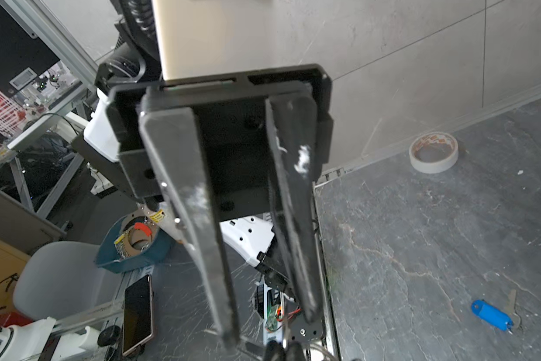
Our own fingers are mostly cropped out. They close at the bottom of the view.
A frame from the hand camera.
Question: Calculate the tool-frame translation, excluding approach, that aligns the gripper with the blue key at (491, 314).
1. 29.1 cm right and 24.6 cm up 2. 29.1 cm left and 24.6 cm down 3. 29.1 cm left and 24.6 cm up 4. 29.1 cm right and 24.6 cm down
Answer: 4. 29.1 cm right and 24.6 cm down

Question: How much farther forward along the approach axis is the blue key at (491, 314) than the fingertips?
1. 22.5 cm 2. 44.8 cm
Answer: 1. 22.5 cm

